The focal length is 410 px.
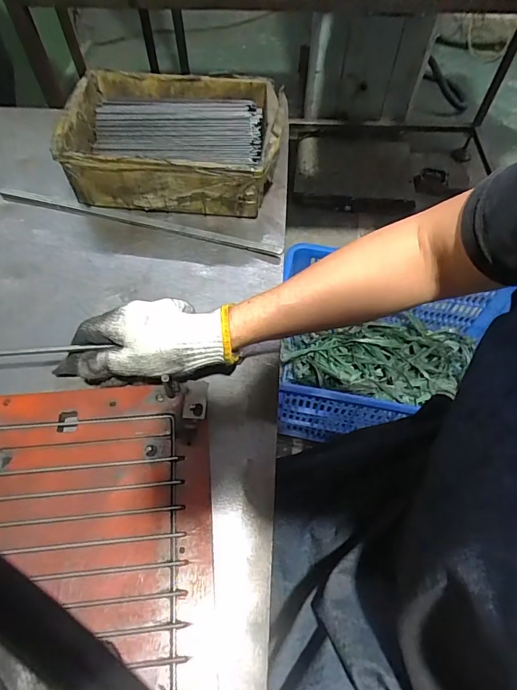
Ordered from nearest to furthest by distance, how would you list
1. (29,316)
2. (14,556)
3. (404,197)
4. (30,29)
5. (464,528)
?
1. (464,528)
2. (14,556)
3. (29,316)
4. (30,29)
5. (404,197)

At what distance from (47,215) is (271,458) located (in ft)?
1.29

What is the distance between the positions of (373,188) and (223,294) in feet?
3.98

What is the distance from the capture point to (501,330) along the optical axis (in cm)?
28.2

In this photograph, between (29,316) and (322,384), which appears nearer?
(29,316)

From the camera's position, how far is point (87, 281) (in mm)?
456

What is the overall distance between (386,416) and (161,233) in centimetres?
60.7

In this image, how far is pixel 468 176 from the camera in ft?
4.97

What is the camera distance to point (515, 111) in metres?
1.79

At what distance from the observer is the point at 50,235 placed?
48.8cm

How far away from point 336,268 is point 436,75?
2.04 m

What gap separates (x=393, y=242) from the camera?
0.35 meters

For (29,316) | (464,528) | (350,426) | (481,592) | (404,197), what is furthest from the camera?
(404,197)

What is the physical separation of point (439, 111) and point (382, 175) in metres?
0.50

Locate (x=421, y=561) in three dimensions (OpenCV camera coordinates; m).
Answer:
(0.113, 0.150, 0.287)

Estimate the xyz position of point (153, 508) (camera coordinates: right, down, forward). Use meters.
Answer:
(-0.085, 0.133, 0.336)

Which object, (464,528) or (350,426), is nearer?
(464,528)

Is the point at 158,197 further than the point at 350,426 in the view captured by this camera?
No

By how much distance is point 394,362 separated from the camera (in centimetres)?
110.9

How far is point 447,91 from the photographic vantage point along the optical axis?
66.95 inches

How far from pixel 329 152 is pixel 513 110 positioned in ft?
3.06

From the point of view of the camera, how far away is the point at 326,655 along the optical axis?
1.277 ft

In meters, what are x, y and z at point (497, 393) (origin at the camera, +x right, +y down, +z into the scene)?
(0.145, 0.029, 0.251)
